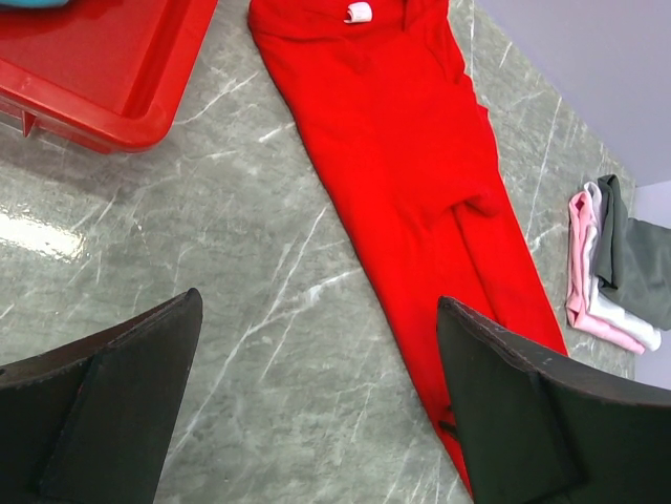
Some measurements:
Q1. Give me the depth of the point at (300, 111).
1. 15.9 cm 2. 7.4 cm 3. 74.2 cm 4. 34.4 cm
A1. 4

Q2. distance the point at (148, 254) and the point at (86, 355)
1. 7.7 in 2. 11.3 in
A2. 1

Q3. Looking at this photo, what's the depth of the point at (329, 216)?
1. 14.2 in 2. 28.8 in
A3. 1

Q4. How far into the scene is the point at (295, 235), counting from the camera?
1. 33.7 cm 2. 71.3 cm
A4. 1

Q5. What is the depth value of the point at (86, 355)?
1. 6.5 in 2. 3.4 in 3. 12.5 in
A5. 2

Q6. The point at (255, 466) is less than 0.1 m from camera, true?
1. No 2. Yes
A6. 1

